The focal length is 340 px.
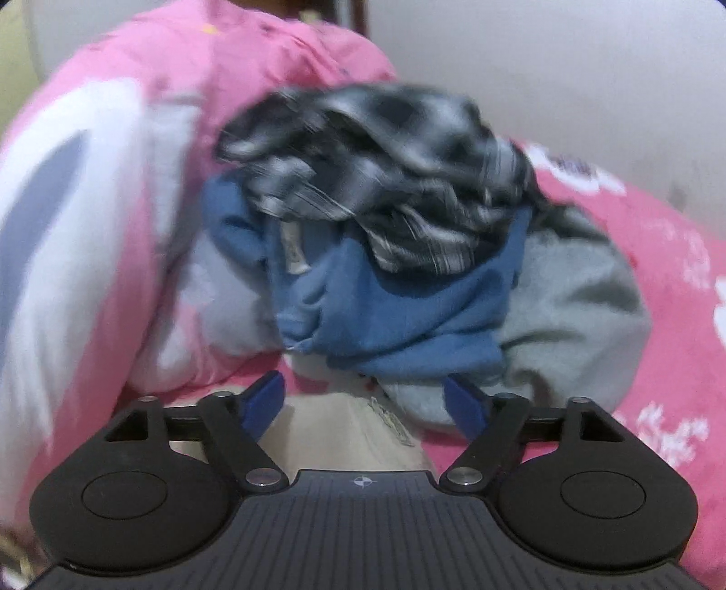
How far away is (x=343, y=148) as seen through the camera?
218 mm

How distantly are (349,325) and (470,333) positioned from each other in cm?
8.7

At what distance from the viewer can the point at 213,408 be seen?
0.279 feet

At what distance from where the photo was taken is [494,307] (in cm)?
23.0

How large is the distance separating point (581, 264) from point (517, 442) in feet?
0.742

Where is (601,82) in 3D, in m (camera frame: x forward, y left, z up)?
(0.887, -0.941, 0.863)

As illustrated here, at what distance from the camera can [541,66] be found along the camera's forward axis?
1.059 m

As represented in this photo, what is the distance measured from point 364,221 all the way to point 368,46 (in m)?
0.726

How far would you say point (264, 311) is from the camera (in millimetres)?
315

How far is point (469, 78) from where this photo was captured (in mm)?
1389

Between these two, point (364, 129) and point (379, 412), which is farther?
point (379, 412)

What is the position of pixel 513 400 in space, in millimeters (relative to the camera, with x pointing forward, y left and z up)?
(91, -44, -30)

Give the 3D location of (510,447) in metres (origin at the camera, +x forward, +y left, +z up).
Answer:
(0.069, -0.034, -0.035)

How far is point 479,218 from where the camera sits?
8.82 inches

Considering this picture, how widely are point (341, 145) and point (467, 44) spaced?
5.328 feet

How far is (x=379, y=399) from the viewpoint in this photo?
0.257 metres

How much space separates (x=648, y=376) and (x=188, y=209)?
58.5cm

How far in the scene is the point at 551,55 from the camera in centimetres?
98.3

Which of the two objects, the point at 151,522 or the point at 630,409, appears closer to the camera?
the point at 151,522

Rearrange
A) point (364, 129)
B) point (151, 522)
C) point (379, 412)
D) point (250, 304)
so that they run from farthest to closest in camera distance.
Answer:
point (250, 304) > point (379, 412) > point (364, 129) > point (151, 522)

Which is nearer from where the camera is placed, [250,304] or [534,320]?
[534,320]

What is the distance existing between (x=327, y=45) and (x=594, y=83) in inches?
42.78

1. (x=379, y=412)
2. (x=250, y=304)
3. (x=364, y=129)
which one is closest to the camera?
(x=364, y=129)
